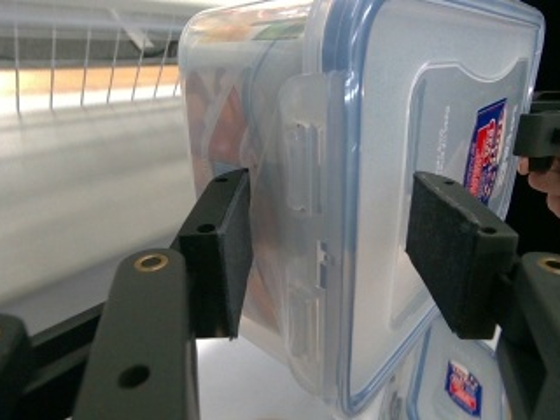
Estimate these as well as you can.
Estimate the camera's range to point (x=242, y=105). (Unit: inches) 4.9 in
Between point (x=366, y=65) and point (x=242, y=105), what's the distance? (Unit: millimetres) 45 mm
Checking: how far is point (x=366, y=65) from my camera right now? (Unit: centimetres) 9.5 cm
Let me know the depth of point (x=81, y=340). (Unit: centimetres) 7.5 cm
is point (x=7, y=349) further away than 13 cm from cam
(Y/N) N
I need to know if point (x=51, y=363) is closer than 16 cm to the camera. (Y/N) Y
